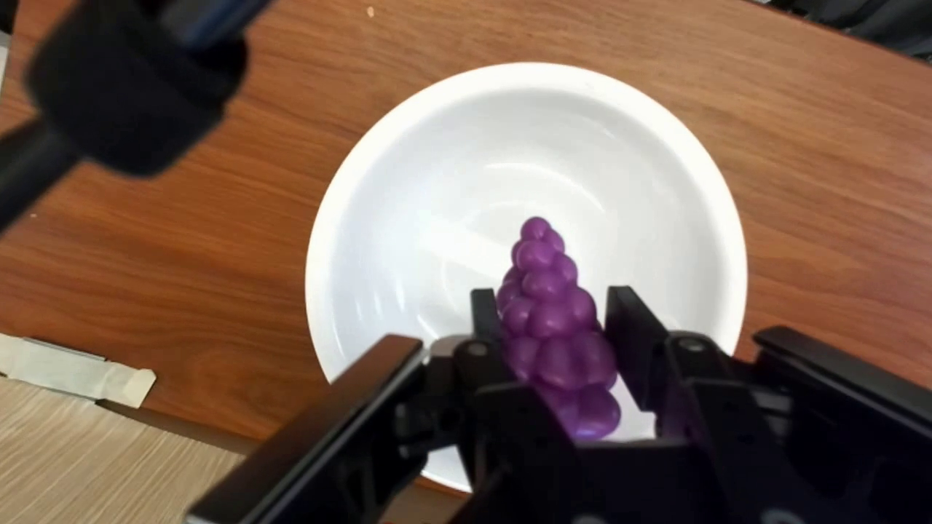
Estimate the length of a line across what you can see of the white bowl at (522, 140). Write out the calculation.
Real size ≈ 19.4 cm
Edge pixels: (313, 230), (732, 200)
Size in pixels = sqrt((732 - 313)^2 + (230 - 200)^2) = 420 px
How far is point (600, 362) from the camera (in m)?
0.16
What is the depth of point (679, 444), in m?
0.10
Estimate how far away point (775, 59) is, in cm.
31.2
